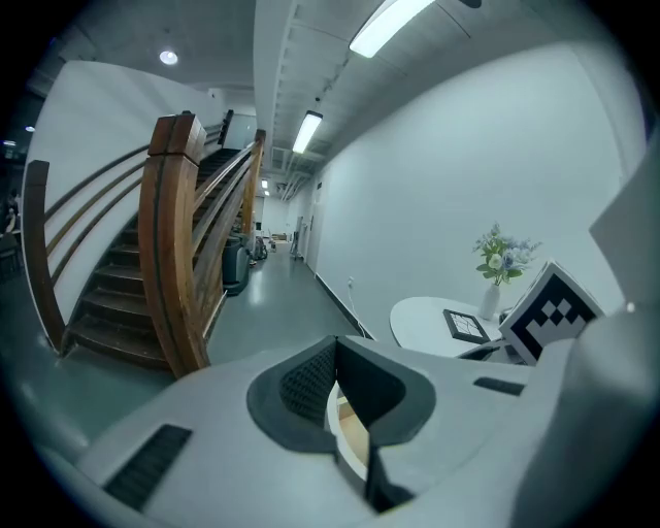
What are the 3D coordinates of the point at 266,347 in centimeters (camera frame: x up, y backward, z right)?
(-66.8, -107.6, -51.9)

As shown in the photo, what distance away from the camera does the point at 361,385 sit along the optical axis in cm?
7.7

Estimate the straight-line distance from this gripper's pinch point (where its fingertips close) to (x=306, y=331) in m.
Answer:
1.41

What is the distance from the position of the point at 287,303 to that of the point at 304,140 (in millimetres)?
2346

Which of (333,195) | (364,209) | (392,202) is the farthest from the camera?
(333,195)

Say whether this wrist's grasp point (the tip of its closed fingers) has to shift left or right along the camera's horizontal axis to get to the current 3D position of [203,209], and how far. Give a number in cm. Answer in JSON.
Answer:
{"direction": "left", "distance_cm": 84.1}

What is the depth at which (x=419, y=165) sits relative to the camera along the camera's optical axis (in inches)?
35.48

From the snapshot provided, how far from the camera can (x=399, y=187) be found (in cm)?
108.5

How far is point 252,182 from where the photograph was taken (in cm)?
201.8

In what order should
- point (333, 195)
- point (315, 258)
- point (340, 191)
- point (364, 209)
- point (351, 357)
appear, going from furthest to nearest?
point (315, 258) > point (333, 195) > point (340, 191) > point (364, 209) > point (351, 357)

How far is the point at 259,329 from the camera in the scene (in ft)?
4.10

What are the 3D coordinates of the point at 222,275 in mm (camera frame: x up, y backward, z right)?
(-148, -1424, -1154)

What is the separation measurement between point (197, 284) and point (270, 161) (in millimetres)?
3486

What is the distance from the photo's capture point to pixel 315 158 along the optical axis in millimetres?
2833

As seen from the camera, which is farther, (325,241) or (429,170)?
(325,241)

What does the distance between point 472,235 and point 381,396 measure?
34.58 inches

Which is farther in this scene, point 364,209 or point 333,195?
point 333,195

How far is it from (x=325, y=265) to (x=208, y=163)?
3201mm

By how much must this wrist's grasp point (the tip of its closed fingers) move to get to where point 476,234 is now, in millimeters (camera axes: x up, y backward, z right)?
(184, -480, 685)

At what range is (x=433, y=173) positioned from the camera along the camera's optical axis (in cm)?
80.6

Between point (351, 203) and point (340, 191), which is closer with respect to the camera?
point (351, 203)

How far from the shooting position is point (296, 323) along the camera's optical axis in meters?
1.45

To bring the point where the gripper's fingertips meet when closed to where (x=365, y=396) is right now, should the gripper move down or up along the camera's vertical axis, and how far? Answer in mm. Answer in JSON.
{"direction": "down", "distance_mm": 26}

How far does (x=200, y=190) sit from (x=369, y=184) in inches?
55.05

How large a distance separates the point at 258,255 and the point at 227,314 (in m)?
2.10

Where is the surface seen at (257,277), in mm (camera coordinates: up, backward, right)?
(-258, -2323, -1200)

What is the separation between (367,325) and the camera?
1352 mm
